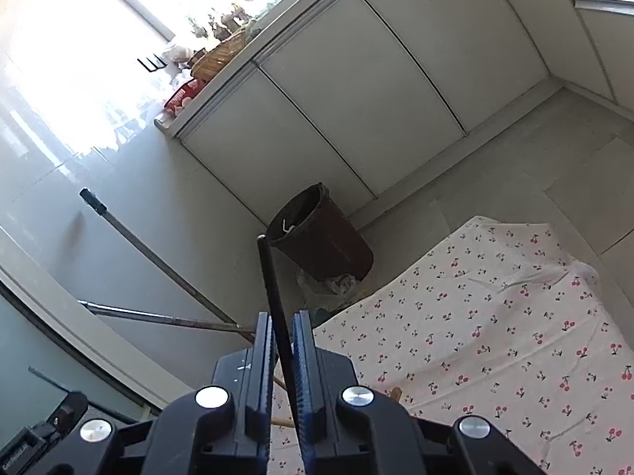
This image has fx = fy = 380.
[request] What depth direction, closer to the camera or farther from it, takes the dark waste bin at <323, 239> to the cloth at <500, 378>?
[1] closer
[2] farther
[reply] [1]
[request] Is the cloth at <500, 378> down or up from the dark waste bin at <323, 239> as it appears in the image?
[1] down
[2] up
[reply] [1]
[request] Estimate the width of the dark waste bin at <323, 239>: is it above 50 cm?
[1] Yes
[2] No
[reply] [2]
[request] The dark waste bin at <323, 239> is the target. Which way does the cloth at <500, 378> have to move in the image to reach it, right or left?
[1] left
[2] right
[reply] [1]
